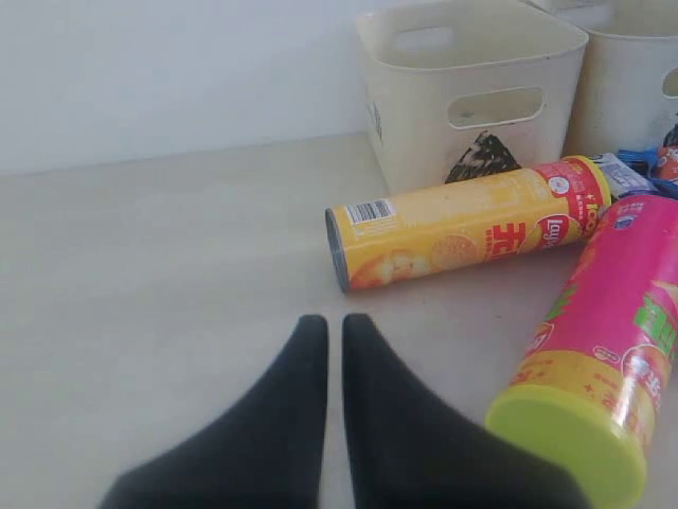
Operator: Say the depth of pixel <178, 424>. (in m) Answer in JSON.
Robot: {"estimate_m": 0.329}
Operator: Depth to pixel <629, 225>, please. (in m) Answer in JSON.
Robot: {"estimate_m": 0.341}
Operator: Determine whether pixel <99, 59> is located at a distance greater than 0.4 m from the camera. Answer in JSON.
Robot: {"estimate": true}
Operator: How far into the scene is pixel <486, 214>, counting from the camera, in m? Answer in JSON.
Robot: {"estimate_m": 0.386}
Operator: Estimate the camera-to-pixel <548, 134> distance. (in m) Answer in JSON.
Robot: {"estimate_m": 0.446}
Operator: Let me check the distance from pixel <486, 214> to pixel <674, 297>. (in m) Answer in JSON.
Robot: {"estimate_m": 0.130}
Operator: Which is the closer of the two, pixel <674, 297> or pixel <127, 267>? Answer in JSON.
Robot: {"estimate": "pixel <674, 297>"}
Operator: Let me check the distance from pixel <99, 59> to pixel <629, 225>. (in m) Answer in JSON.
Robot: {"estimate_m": 0.565}
